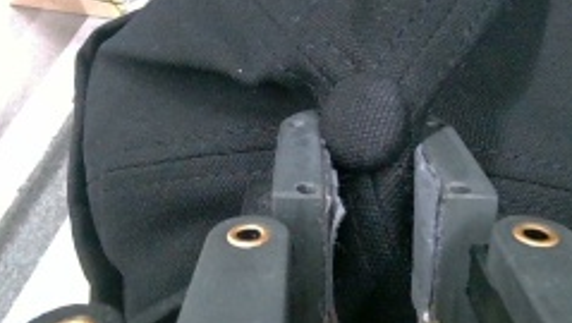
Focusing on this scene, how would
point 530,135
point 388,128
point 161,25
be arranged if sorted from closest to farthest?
point 388,128 < point 530,135 < point 161,25

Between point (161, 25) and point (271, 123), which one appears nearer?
point (271, 123)

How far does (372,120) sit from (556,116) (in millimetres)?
56

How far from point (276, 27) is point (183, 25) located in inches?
1.23

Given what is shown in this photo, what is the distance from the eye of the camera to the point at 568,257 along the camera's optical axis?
66 mm

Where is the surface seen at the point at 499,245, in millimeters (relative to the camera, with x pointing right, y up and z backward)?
(29, -11, -70)

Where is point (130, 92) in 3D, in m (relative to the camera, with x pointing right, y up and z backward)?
(-0.041, 0.019, -0.140)

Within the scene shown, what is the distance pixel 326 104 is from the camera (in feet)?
0.330

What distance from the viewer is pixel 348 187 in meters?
0.096

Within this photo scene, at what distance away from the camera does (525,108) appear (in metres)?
0.119

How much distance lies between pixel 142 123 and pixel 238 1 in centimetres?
3.9

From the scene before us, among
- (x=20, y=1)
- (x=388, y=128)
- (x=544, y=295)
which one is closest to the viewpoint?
(x=544, y=295)

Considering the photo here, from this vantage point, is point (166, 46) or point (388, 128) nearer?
point (388, 128)

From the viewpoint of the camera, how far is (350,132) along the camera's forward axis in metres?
0.093

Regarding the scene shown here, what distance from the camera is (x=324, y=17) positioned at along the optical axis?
0.377 ft

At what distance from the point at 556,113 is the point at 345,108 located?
0.197 ft

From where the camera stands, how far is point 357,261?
0.096 meters

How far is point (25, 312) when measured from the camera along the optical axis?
4.307 ft

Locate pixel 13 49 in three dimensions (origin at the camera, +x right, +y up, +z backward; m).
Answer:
(-0.954, 0.396, -1.832)

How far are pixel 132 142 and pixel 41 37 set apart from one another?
192.2cm

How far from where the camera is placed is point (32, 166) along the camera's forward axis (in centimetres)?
153.1

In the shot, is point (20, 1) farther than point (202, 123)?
Yes
